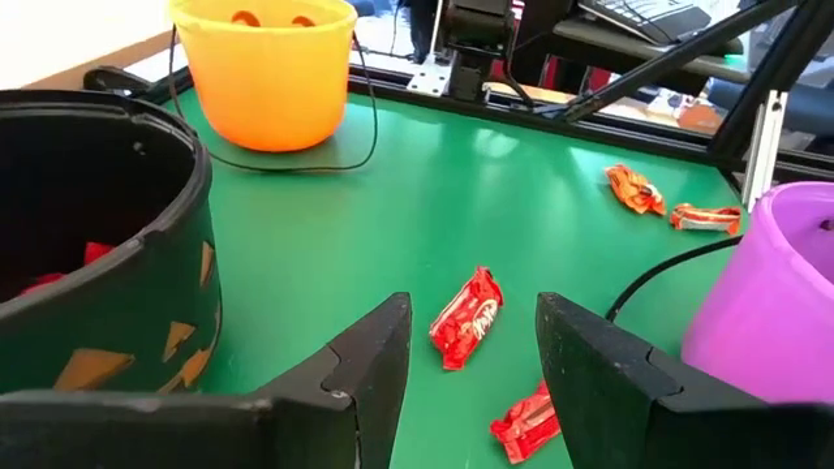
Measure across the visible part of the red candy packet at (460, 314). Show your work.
True span: about 3.4 cm
Endpoints: (447, 305), (485, 332)
Span in the image = sqrt((485 - 447)^2 + (332 - 305)^2) = 47 px
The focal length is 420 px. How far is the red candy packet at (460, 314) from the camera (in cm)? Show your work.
Distance = focal length * true span / span in the image = 420 * 3.4 / 47 = 30.4 cm
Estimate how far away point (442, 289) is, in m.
0.338
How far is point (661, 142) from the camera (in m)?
0.572
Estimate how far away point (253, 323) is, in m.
0.291
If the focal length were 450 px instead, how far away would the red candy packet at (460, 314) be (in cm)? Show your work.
Distance = focal length * true span / span in the image = 450 * 3.4 / 47 = 32.6 cm
